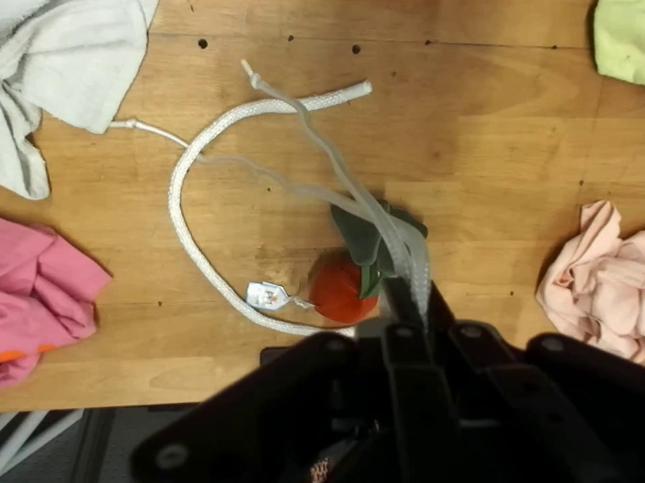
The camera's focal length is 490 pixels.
Is it the point at (416, 172) or the point at (547, 433) that's farther from the camera? Tell me briefly.

I think the point at (416, 172).

What's the depth of the point at (434, 127) in this frame? Tell me briefly.

The camera is 565 millimeters from the point at (434, 127).

Is the point at (629, 342) or is the point at (78, 121) the farther one from the camera? Tell me briefly.

The point at (629, 342).

Give me the range from the camera to the point at (365, 96). Tell me briefly.

545 millimeters.

i need the depth for the point at (153, 337)
Tell me briefly.

624 millimeters, roughly.

